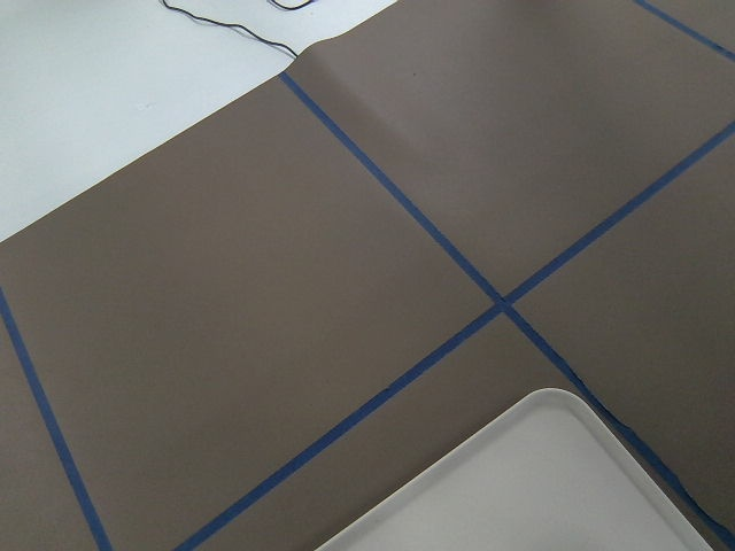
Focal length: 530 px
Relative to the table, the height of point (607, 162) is 0.0 cm.
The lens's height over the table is 46.9 cm.
